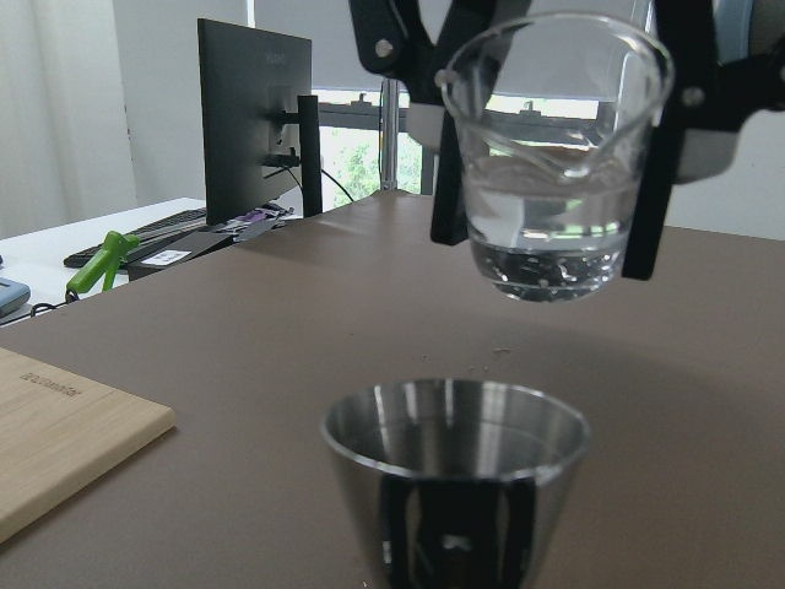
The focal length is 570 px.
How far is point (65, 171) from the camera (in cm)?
236.1
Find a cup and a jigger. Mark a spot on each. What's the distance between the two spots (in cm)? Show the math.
Cup: at (555, 97), depth: about 12.4 cm
Jigger: at (459, 514), depth: about 13.3 cm
Difference across the image: about 9.6 cm
Depth difference = 13.3 - 12.4 = 0.9 cm
Total distance = sqrt(difference across the image^2 + depth difference^2) = sqrt(9.6^2 + 0.9^2) = 9.6 cm
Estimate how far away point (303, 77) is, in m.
1.255
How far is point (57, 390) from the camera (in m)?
0.485
